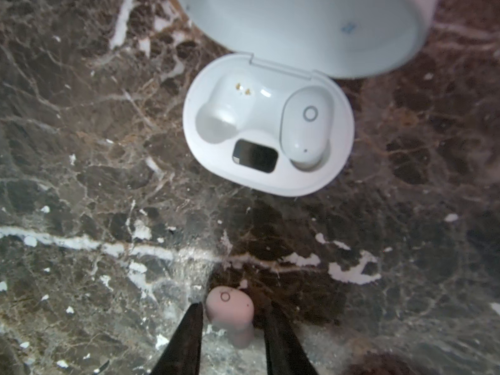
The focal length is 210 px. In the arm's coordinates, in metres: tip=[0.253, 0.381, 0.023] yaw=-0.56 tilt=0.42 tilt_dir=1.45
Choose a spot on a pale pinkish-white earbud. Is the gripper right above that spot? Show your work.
Pale pinkish-white earbud: at (230, 311)
Spot straight below the gripper: (229, 314)
Gap right in the picture ≈ 0.001 m
Gap up in the picture ≈ 0.003 m
Picture right, in the arm's axes = (cos(yaw), sin(yaw)) = (cos(-0.56), sin(-0.56)) = (0.847, -0.531)
Picture up, in the arm's axes = (-sin(yaw), cos(yaw)) = (0.531, 0.847)
Move = gap right × picture right + gap up × picture up = 0.001 × (0.847, -0.531) + 0.003 × (0.531, 0.847) = (0.002, 0.002) m
Goal = tip + move = (0.253, 0.381) + (0.002, 0.002) = (0.255, 0.383) m
Distance to move = √(0.002² + 0.002²) = 0.003 m
Lined up (within 0.02 m)? 0.003 < 0.02, so yes
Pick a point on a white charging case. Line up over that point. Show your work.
White charging case: at (269, 129)
Spot straight below the gripper: (229, 314)
Gap right in the picture ≈ 0.017 m
Gap up in the picture ≈ 0.073 m
Picture right, in the arm's axes = (cos(yaw), sin(yaw)) = (cos(-0.56), sin(-0.56)) = (0.847, -0.531)
Picture up, in the arm's axes = (-sin(yaw), cos(yaw)) = (0.531, 0.847)
Move = gap right × picture right + gap up × picture up = 0.017 × (0.847, -0.531) + 0.073 × (0.531, 0.847) = (0.053, 0.053) m
Goal = tip + move = (0.253, 0.381) + (0.053, 0.053) = (0.306, 0.434) m
Distance to move = √(0.053² + 0.053²) = 0.075 m
Lined up already (within 0.02 m)? 0.075 ≥ 0.02, so no
